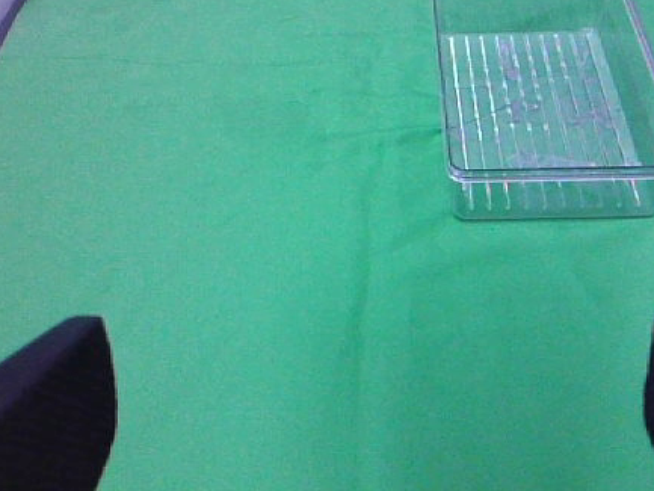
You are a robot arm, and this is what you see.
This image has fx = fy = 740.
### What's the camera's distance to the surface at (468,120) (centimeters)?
48.5

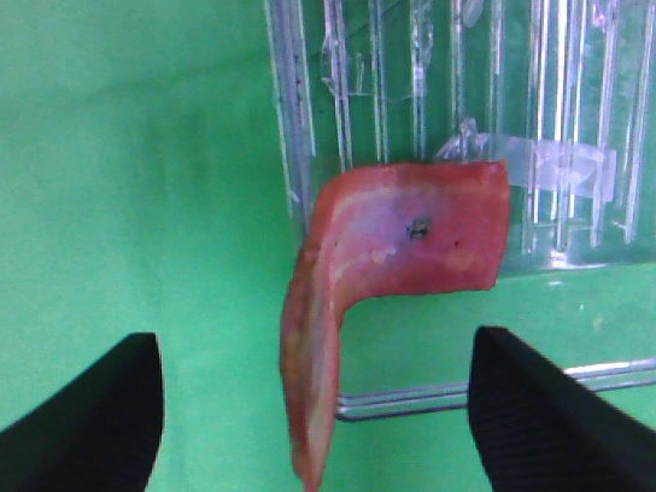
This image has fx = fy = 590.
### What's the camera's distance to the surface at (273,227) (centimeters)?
18.3

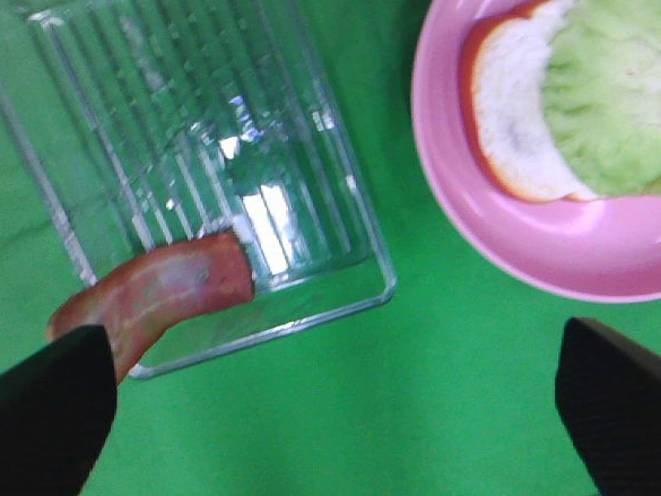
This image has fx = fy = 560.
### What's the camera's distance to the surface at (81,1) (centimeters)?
26.5

